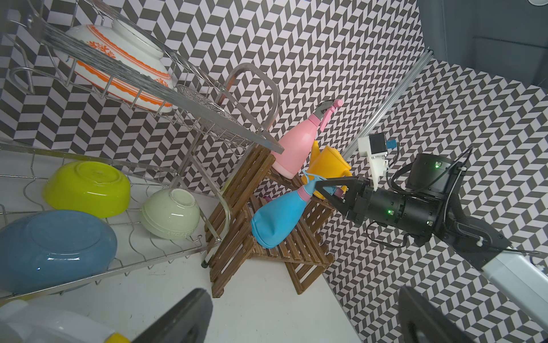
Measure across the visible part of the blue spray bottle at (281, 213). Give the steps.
Physical size ≈ 17.8 cm
Edge pixels: (256, 239), (319, 176)
Size in pixels = sqrt((319 - 256)^2 + (239 - 176)^2) = 89 px
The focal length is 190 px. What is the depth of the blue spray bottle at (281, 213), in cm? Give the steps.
Distance from the camera = focal length * physical size / size in pixels = 190 * 17.8 / 89 = 38.0 cm
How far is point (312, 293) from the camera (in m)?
0.67
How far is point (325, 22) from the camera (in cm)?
57.3
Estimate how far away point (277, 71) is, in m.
0.59
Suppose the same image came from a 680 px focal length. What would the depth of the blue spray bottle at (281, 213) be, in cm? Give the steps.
Distance from the camera = focal length * physical size / size in pixels = 680 * 17.8 / 89 = 136.0 cm
